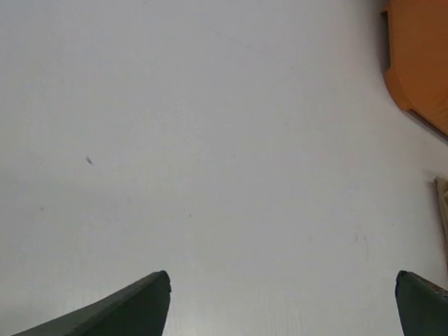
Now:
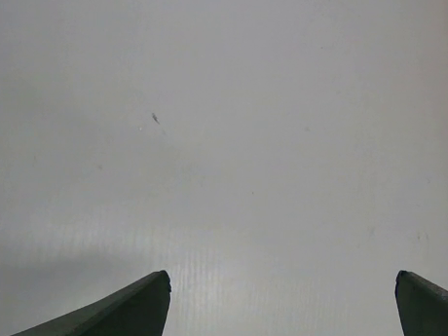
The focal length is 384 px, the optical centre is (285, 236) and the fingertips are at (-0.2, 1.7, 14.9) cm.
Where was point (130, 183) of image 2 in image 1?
[72, 224]
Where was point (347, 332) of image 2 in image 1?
[302, 334]
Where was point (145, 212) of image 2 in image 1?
[91, 251]
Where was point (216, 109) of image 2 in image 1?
[146, 146]
